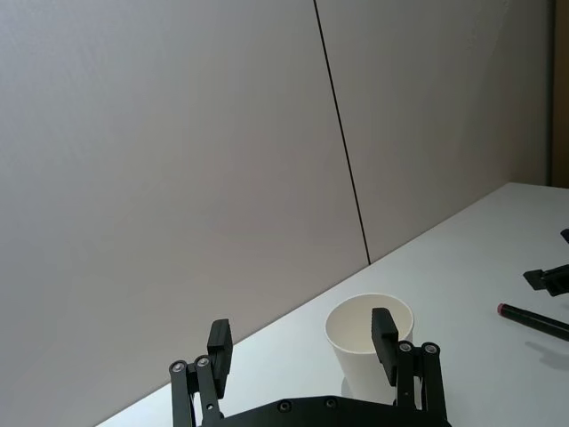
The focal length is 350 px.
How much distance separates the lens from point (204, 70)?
437 mm

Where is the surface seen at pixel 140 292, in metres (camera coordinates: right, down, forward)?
(-0.188, 0.108, 0.451)

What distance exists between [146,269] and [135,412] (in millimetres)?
189

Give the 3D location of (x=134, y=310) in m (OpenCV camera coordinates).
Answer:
(-0.196, 0.133, 0.452)

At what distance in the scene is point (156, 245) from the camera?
449mm

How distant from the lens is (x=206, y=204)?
472 millimetres

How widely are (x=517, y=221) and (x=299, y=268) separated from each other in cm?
42.4

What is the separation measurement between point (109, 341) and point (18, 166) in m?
0.234

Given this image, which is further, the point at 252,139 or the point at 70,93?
the point at 252,139

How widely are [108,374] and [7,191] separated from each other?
254 millimetres

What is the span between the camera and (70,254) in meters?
0.404

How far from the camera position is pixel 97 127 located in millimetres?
393

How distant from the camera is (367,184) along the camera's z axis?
0.599 m

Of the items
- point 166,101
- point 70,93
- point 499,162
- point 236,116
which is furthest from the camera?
point 499,162

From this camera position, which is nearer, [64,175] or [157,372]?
[64,175]

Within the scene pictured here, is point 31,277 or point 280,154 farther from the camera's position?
point 280,154

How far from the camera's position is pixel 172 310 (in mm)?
477

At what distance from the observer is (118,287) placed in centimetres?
43.7

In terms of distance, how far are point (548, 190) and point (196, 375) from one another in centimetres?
83.7

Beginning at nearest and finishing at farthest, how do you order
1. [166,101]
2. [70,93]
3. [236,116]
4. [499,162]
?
[70,93]
[166,101]
[236,116]
[499,162]

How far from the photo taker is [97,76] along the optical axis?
383 millimetres

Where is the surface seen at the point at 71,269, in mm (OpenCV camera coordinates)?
(-251, 72, 407)

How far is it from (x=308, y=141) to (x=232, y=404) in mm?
368
